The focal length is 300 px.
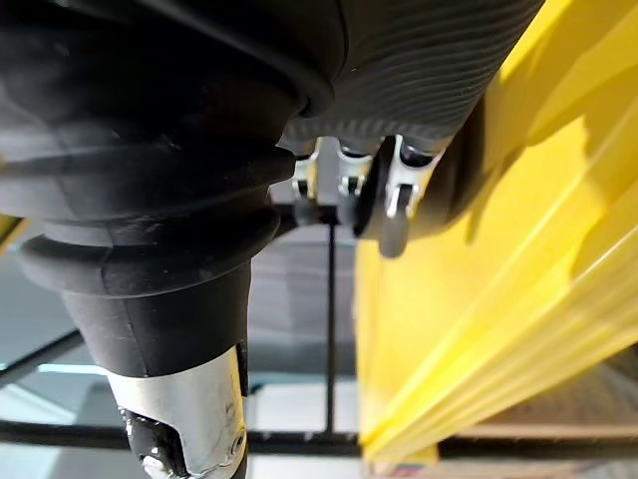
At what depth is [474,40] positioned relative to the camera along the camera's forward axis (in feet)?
0.201

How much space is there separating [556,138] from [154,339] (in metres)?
0.130

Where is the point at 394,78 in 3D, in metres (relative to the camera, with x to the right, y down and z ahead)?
(0.020, -0.043, 0.073)

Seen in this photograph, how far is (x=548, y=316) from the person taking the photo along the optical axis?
0.097 metres

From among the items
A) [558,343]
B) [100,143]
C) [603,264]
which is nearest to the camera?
[100,143]

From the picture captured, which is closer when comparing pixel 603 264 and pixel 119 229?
pixel 119 229

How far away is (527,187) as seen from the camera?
10.9 cm

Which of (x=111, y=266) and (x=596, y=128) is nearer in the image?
(x=111, y=266)

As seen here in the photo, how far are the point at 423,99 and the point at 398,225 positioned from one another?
7.6cm

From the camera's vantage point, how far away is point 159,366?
0.072 metres

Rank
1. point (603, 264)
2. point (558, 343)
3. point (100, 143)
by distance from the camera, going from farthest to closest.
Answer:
point (558, 343)
point (603, 264)
point (100, 143)

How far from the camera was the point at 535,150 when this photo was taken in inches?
4.11

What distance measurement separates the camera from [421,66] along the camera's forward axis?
0.228ft

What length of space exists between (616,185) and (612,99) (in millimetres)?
22

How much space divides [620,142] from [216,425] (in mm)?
128

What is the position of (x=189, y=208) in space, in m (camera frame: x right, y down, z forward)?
(-0.022, -0.008, 0.055)

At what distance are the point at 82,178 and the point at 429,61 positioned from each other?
7.4 cm

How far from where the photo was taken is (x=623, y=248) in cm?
7.4

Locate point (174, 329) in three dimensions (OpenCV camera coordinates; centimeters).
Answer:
(-3.1, 1.7, 6.8)

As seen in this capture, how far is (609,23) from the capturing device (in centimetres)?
7.6

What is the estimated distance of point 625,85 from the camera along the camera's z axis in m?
0.072

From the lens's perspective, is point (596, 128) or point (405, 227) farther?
point (405, 227)

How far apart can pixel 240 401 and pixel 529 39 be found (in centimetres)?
15.7
